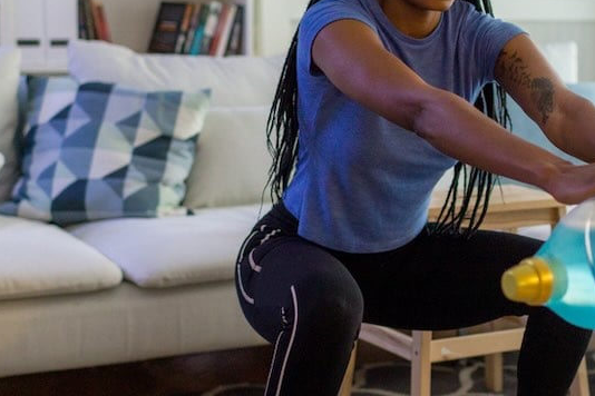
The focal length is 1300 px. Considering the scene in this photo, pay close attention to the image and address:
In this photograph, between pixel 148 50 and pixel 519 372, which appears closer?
pixel 519 372

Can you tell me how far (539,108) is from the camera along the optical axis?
1.83m

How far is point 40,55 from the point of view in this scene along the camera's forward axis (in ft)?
13.7

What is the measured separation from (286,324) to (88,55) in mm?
1778

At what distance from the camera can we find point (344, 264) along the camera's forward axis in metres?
2.03

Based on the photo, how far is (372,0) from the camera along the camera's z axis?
1953 mm

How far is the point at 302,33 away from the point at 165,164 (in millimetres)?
1434

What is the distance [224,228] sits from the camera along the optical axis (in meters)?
3.01

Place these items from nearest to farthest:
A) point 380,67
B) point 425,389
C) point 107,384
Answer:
point 380,67
point 425,389
point 107,384

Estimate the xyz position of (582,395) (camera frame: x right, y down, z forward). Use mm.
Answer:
(594, 414, 2685)

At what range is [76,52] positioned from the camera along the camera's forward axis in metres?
3.48

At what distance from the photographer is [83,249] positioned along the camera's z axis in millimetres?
2843

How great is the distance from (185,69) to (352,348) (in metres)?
1.76

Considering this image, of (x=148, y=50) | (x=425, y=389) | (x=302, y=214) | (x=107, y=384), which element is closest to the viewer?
(x=302, y=214)

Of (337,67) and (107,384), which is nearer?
(337,67)

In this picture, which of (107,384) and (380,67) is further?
(107,384)

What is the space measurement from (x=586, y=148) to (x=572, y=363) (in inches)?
21.5

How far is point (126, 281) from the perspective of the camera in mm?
2814

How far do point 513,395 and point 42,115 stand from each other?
1350 mm

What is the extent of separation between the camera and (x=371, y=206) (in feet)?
6.61

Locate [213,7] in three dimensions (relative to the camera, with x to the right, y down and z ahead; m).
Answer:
(-0.28, -0.64, 4.43)

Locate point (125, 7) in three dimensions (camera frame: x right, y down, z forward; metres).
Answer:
(-0.59, -0.66, 4.58)

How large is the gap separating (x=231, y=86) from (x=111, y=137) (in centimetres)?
46
